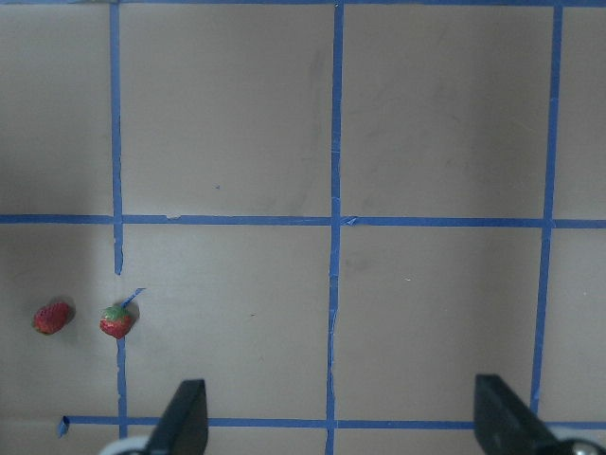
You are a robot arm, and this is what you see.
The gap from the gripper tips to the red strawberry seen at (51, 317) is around 43.0 cm.
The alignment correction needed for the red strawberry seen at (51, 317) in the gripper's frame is 29.1 cm left and 7.1 cm down.
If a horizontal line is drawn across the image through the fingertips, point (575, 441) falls below it.
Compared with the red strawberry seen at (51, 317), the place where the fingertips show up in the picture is lower.
